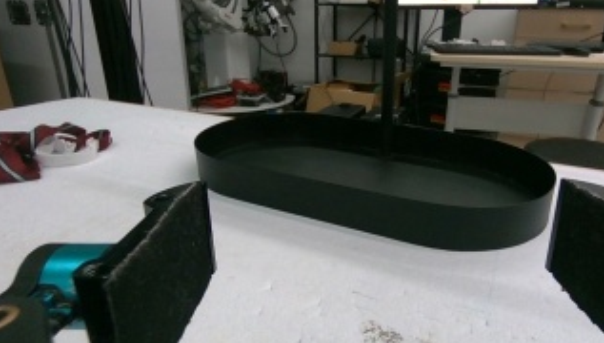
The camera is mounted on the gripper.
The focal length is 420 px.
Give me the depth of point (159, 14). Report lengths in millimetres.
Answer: 2155 mm
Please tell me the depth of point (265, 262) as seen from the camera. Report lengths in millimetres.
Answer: 240 mm
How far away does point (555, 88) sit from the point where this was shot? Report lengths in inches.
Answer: 86.7 in
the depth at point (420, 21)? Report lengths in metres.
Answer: 3.026 m
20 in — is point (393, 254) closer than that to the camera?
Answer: Yes
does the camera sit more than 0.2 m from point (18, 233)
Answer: Yes
